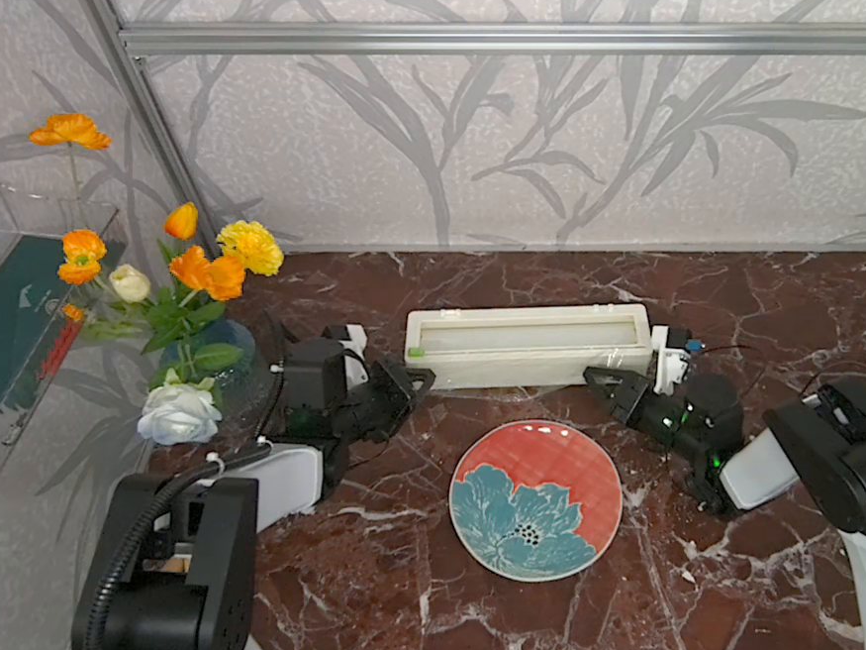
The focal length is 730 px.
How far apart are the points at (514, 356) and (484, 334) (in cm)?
5.7
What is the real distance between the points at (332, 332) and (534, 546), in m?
0.36
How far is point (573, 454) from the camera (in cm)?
96.8
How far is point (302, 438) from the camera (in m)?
0.74
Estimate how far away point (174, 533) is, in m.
0.52
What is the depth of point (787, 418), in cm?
63.9
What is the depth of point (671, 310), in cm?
115.4
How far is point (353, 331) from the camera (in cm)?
89.5
